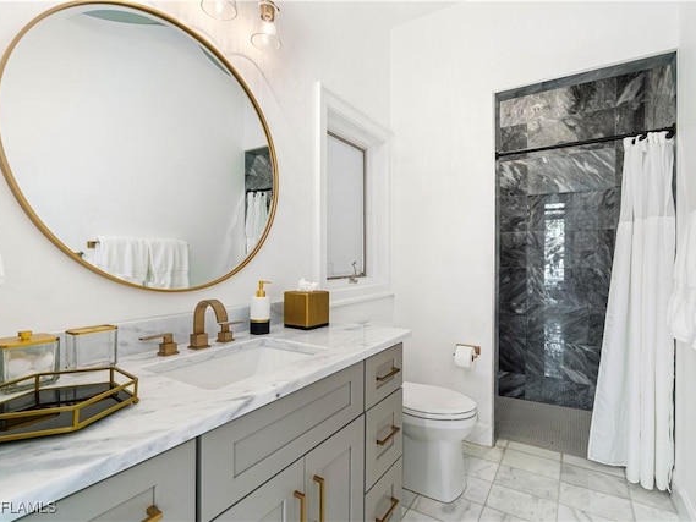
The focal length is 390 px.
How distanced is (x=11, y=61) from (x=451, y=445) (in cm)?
211

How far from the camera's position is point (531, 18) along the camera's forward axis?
220 cm

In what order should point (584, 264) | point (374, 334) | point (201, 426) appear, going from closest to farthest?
point (201, 426)
point (374, 334)
point (584, 264)

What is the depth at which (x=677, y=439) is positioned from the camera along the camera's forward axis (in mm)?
1765

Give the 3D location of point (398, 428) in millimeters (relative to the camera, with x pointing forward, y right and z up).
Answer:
(1563, 204, -676)

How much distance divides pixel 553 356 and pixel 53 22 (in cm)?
350

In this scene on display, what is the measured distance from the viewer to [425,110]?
8.47ft

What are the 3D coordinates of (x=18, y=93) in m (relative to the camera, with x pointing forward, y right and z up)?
(1.03, -0.84, 0.43)

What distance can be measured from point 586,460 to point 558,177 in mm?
2060

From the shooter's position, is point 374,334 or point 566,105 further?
point 566,105

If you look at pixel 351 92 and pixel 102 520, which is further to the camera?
pixel 351 92

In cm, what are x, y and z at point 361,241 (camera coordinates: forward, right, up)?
(266, 10, 13)

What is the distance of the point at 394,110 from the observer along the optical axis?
2704 mm

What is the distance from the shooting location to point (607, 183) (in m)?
2.91

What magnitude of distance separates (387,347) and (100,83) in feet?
4.09

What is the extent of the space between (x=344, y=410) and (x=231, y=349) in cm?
44

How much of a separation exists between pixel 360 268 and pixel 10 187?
1.88m

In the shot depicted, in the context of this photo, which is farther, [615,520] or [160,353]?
[615,520]

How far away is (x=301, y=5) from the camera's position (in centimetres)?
194

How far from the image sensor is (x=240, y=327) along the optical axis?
5.18 ft

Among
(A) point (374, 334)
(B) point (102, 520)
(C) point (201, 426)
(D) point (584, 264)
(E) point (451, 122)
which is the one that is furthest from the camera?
(D) point (584, 264)

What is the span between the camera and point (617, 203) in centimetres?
287

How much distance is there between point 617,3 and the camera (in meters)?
1.95
